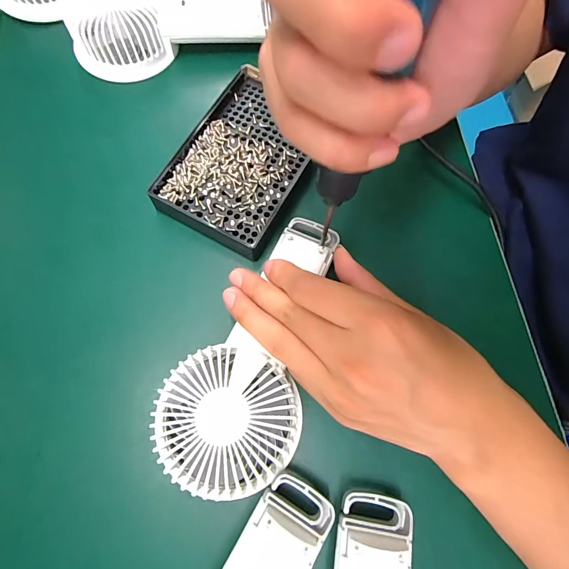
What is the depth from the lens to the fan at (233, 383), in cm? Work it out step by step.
Edges: (296, 218), (238, 499)
True span across the line of sight ≈ 18.3 cm
Span in the image = √((296 − 238)² + (499 − 218)²) = 287 px
Focal length ≈ 330 px
Distance = focal length × true span ÷ span in the image = 330 × 18.3 ÷ 287 = 21.0 cm
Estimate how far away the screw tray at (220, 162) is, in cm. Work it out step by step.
Edges: (258, 73), (155, 208)
True span across the line of sight ≈ 13.3 cm
Span in the image = √((258 − 155)² + (208 − 73)²) = 170 px
Distance = focal length × true span ÷ span in the image = 330 × 13.3 ÷ 170 = 25.8 cm
